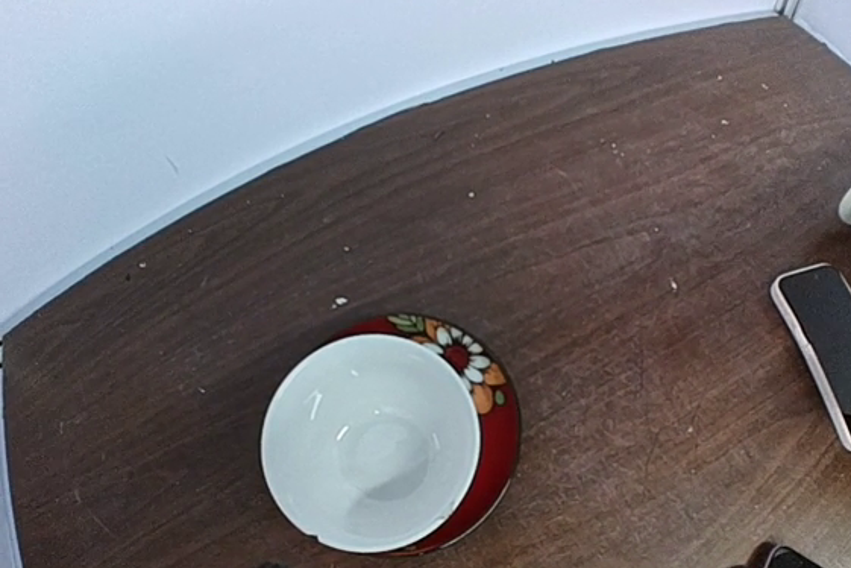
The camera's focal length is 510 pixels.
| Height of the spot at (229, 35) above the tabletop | 132 millimetres |
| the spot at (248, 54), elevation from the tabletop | 107 millimetres |
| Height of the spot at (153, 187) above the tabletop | 27 millimetres |
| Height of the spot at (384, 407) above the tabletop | 35 millimetres |
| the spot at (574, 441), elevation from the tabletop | 0 millimetres |
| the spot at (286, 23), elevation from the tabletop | 120 millimetres |
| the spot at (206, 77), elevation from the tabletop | 104 millimetres |
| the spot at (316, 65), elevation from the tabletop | 68 millimetres |
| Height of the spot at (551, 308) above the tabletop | 0 millimetres |
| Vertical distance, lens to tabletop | 319 millimetres |
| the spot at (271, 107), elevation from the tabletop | 46 millimetres |
